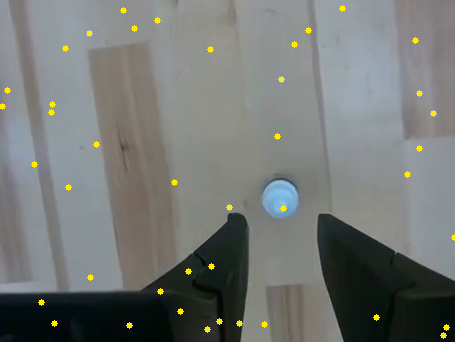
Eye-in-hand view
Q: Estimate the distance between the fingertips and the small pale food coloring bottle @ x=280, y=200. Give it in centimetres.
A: My estimate: 3.7 centimeters.
